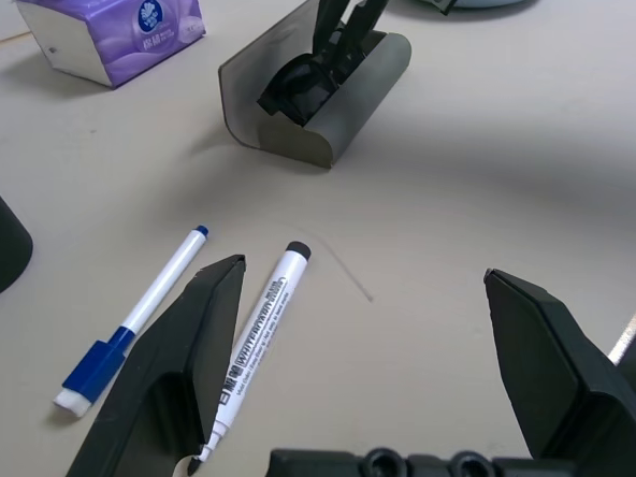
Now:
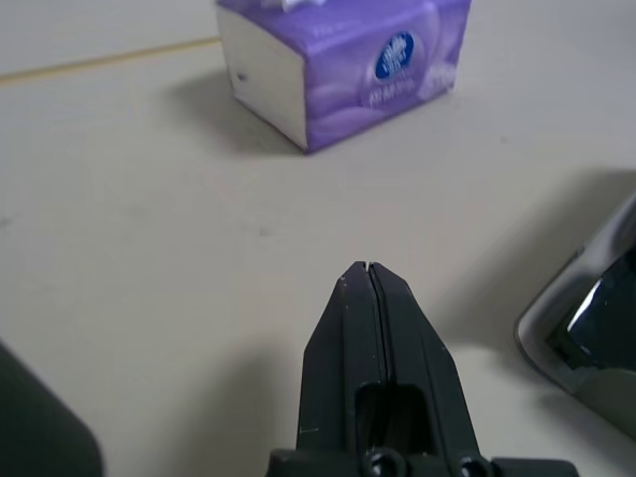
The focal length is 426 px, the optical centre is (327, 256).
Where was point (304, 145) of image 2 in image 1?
[109, 83]
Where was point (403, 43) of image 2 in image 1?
[152, 5]
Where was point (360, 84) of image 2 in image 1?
[132, 36]
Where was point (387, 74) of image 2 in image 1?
[149, 27]
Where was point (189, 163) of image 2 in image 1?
[33, 112]
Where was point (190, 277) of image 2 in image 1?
[54, 164]
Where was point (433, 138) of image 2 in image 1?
[195, 63]
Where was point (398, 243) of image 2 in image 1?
[176, 118]
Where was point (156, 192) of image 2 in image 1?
[14, 132]
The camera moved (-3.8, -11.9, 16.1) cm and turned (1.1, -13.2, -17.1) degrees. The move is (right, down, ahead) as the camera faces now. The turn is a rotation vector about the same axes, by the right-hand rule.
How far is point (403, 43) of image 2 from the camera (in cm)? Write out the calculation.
Same point in image 1: (152, 5)
Lens distortion: small
With the camera's turn undone = (152, 5) rotated by (-1.1, 13.2, 17.1) degrees = (332, 3)
Disparity in x = 332 - 403 = -71 px
Pixels from centre = 332 - 327 = 5 px
Depth = (focal length * move right - pixels from centre * move ahead) / disparity = (426 * (-3.8) - 5 * 16.1) / (-71) = (-1618.8 - 80.5) / (-71) = -1699.3 / (-71) = 23.9 cm
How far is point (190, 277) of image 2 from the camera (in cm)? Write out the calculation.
Same point in image 1: (54, 164)
Lens distortion: small
With the camera's turn undone = (54, 164) rotated by (-1.1, 13.2, 17.1) degrees = (209, 127)
Disparity in y = 127 - 277 = -150 px
Pixels from centre = 127 - 256 = -129 px
Depth = (focal length * move down - pixels from centre * move ahead) / disparity = (426 * (-11.9) - (-129) * 16.1) / (-150) = (-5069.4 - (-2076.9)) / (-150) = -2992.5 / (-150) = 19.9 cm
